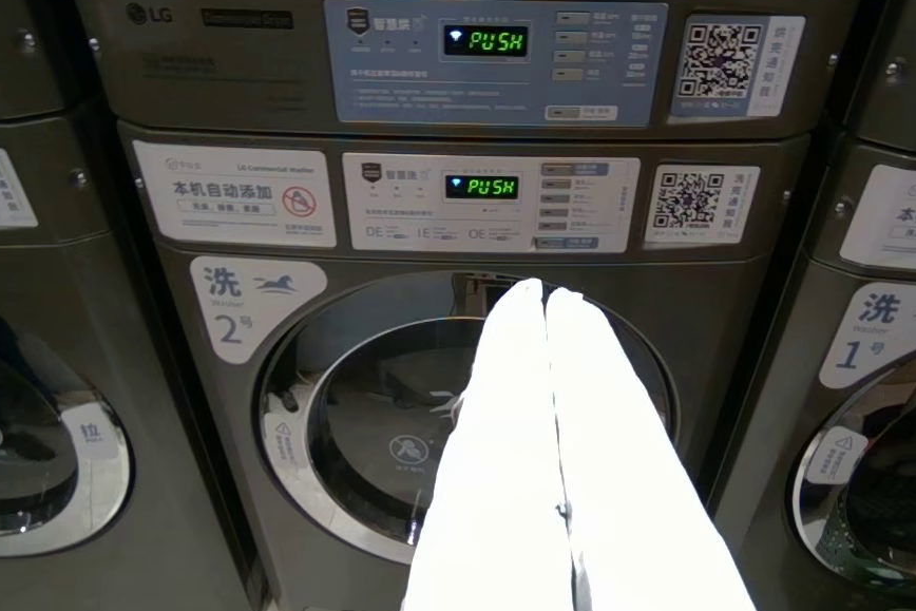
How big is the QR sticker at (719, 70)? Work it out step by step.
True span ≈ 6.0 cm
Opposite edges: (718, 97), (722, 23)
Apparent span = √((722 - 718)² + (97 - 23)²) = 74 px
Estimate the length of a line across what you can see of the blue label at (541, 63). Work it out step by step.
True span ≈ 27.9 cm
Opposite edges: (331, 59), (656, 66)
Apparent span = √((656 - 331)² + (66 - 59)²) = 325 px
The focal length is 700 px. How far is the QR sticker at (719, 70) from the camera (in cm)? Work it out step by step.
Depth = focal length · true span / apparent span = 700 · 6.0 / 74 = 56.8 cm
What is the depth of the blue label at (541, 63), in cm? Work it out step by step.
Depth = focal length · true span / apparent span = 700 · 27.9 / 325 = 60.1 cm
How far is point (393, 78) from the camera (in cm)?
60.1
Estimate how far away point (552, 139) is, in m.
0.637
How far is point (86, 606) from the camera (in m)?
1.186
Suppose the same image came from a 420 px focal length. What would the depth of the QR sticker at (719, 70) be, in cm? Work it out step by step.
Depth = focal length · true span / apparent span = 420 · 6.0 / 74 = 34.1 cm
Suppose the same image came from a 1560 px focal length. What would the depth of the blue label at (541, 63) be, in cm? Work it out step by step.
Depth = focal length · true span / apparent span = 1560 · 27.9 / 325 = 133.9 cm
